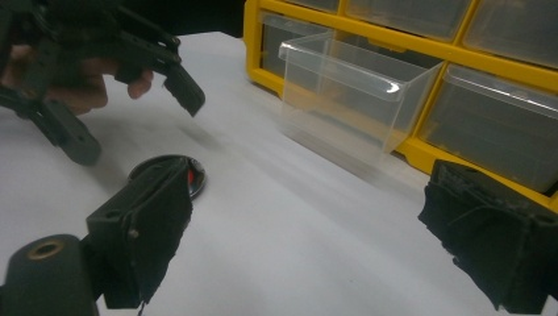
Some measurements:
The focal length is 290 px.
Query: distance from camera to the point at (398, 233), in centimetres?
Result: 22.4 cm
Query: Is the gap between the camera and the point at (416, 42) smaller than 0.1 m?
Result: no
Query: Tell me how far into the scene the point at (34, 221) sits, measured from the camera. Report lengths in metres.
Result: 0.200 m
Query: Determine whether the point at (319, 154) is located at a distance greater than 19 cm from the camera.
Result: yes
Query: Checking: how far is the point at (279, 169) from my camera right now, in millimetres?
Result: 276 mm
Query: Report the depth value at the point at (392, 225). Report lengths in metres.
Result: 0.231 m
